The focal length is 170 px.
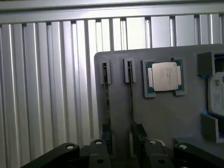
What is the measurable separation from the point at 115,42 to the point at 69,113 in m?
0.136

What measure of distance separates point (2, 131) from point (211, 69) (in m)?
0.331

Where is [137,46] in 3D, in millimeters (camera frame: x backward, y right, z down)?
(-268, 40, -59)

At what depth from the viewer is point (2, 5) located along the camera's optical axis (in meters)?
0.261

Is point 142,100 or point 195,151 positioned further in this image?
point 142,100

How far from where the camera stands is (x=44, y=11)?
0.266m

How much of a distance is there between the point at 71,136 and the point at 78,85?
84 millimetres

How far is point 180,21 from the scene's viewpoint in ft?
0.879

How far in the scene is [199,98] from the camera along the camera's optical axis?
26.6 centimetres

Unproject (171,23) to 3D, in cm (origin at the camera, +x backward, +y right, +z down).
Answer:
(-27.2, 9.7, -9.8)

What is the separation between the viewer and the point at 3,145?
272 mm

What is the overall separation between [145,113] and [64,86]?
0.451 ft

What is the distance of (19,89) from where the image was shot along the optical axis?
0.269 meters

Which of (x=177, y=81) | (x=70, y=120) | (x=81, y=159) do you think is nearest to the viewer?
(x=81, y=159)

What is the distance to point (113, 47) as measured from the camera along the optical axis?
10.59 inches

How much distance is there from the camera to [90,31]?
26.8cm

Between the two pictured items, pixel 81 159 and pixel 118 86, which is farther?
pixel 118 86

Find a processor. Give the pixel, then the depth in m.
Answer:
(165, 76), 0.250 m

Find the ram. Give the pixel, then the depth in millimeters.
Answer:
(131,99), 260 millimeters
